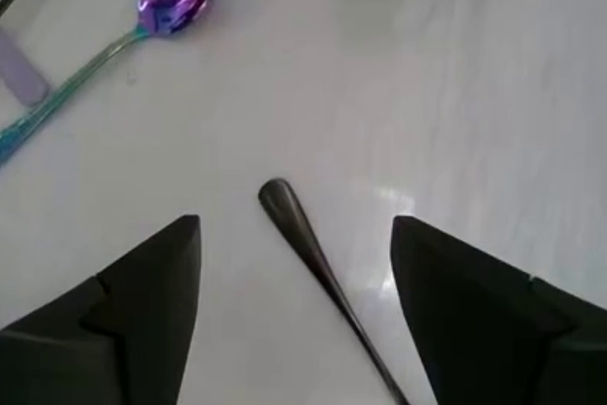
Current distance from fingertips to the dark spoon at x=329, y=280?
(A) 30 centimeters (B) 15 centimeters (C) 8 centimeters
B

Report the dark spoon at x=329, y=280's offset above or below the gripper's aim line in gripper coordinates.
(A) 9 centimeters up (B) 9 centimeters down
B

